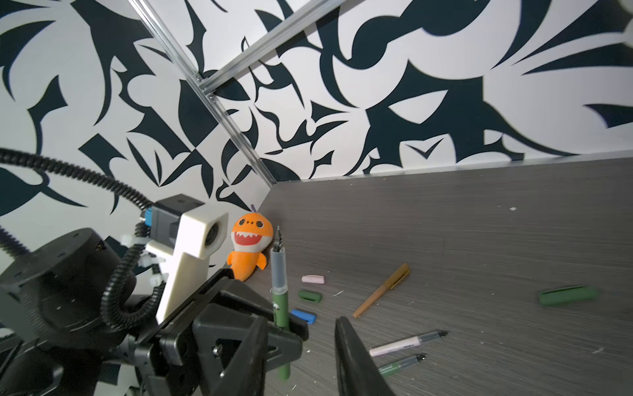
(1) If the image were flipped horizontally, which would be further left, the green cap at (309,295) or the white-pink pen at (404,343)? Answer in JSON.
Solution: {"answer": "the white-pink pen"}
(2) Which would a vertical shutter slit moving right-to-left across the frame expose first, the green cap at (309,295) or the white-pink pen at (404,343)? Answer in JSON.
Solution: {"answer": "the white-pink pen"}
